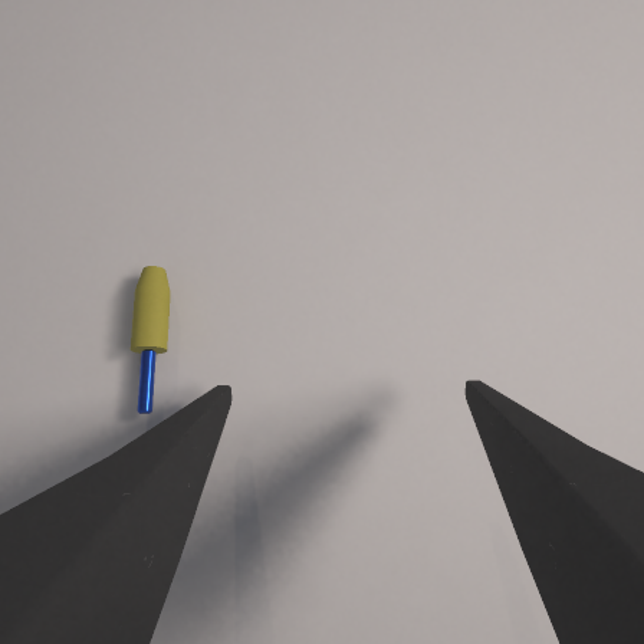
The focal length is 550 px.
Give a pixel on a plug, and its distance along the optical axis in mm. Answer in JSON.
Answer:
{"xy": [150, 328], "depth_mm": 158}

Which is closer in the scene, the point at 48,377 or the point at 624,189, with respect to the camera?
the point at 48,377

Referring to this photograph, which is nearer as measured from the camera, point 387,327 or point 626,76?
point 387,327

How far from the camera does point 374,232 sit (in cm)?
18.9

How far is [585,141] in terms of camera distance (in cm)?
21.6

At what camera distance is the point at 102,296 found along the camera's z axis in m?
0.17

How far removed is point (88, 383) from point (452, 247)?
125 mm

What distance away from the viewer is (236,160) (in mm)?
189

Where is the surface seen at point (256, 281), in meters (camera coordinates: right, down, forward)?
(-0.021, -0.013, 0.178)

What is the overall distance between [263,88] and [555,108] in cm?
11.9

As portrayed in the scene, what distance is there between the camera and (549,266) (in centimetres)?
19.6

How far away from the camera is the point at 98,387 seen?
0.16m

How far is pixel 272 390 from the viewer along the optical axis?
16.9 centimetres

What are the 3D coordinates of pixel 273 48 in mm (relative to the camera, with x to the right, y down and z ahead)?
(-18, -103, 205)

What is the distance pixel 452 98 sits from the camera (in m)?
0.21

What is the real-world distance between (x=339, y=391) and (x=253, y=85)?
11.5 cm

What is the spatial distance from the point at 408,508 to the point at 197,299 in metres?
0.09
